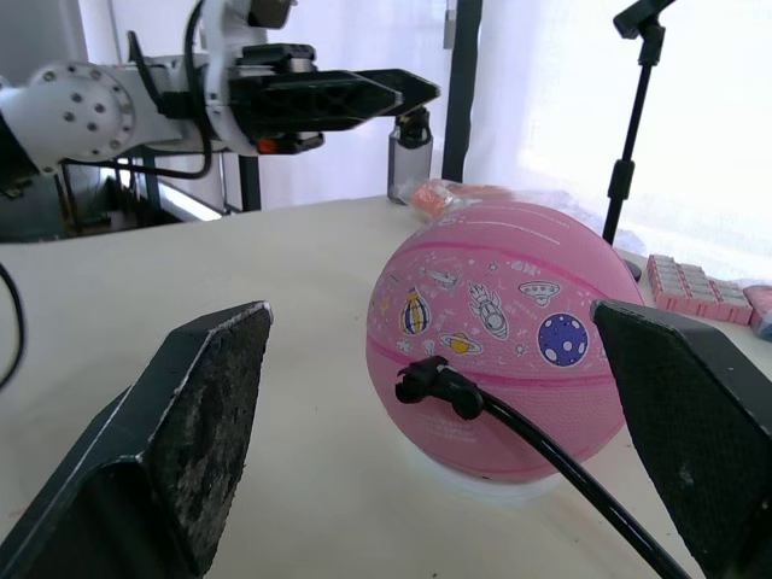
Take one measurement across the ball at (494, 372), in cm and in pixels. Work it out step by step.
Physical size ≈ 16.4 cm
Opposite edges: (478, 477), (522, 202)
Apparent size = sqrt((522 - 478)^2 + (477 - 202)^2) = 278 px
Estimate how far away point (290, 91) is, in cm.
26.6
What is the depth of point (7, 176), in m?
0.293
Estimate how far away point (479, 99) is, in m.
1.026
